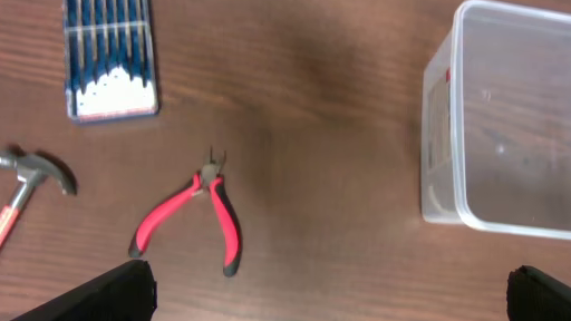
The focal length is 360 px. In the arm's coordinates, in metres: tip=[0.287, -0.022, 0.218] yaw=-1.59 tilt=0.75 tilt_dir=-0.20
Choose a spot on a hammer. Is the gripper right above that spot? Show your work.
Hammer: pixel (34, 167)
Where the gripper would land: (287, 266)
Gap right in the picture ≈ -0.206 m
Gap up in the picture ≈ 0.074 m
Picture right, in the arm's axes = (cos(yaw), sin(yaw)) = (cos(-1.59), sin(-1.59)) = (-0.019, -1.000)
Picture up, in the arm's axes = (-sin(yaw), cos(yaw)) = (1.000, -0.019)
Move = gap right × picture right + gap up × picture up = -0.206 × (-0.019, -1.000) + 0.074 × (1.000, -0.019) = (0.078, 0.205) m
Target = tip + move = (0.287, -0.022) + (0.078, 0.205) = (0.365, 0.183) m
Distance to move = √(0.078² + 0.205²) = 0.219 m
Lined up (within 0.02 m)? 0.219 ≥ 0.02, so no
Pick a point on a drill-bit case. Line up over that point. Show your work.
Drill-bit case: pixel (110, 80)
Where the gripper would land: (287, 266)
Gap right in the picture ≈ -0.164 m
Gap up in the picture ≈ 0.158 m
Picture right, in the arm's axes = (cos(yaw), sin(yaw)) = (cos(-1.59), sin(-1.59)) = (-0.019, -1.000)
Picture up, in the arm's axes = (-sin(yaw), cos(yaw)) = (1.000, -0.019)
Move = gap right × picture right + gap up × picture up = -0.164 × (-0.019, -1.000) + 0.158 × (1.000, -0.019) = (0.161, 0.161) m
Target = tip + move = (0.287, -0.022) + (0.161, 0.161) = (0.448, 0.139) m
Distance to move = √(0.161² + 0.161²) = 0.228 m
Already lined up (within 0.02 m)? 0.228 ≥ 0.02, so no
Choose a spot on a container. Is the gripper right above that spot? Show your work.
Container: pixel (554, 103)
Where the gripper would land: (287, 266)
Gap right in the picture ≈ 0.281 m
Gap up in the picture ≈ 0.169 m
Picture right, in the arm's axes = (cos(yaw), sin(yaw)) = (cos(-1.59), sin(-1.59)) = (-0.019, -1.000)
Picture up, in the arm's axes = (-sin(yaw), cos(yaw)) = (1.000, -0.019)
Move = gap right × picture right + gap up × picture up = 0.281 × (-0.019, -1.000) + 0.169 × (1.000, -0.019) = (0.164, -0.284) m
Target = tip + move = (0.287, -0.022) + (0.164, -0.284) = (0.451, -0.306) m
Distance to move = √(0.164² + (-0.284)²) = 0.328 m
Lined up (within 0.02 m)? 0.328 ≥ 0.02, so no
